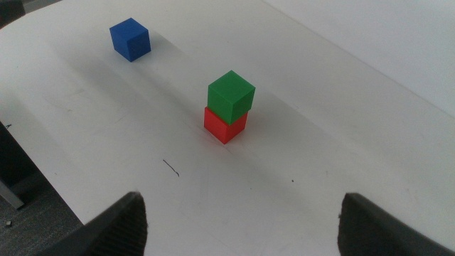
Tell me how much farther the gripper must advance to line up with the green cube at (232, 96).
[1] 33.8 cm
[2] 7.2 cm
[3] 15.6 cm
1
